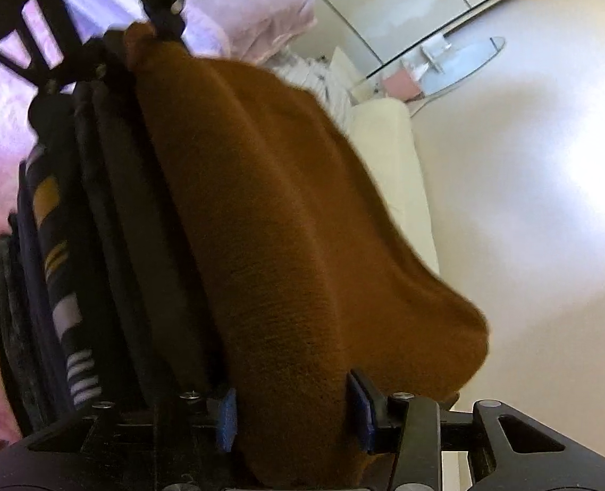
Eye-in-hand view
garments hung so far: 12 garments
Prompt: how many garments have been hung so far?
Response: 12 garments

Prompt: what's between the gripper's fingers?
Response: a brown knit garment

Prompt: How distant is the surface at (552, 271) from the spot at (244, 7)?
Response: 84.5 cm

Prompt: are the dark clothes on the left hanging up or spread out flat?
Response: they're hanging up side by side.

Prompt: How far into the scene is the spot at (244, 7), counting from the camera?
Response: 76.4 cm

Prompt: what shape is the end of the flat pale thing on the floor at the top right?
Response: it has a rounded end.

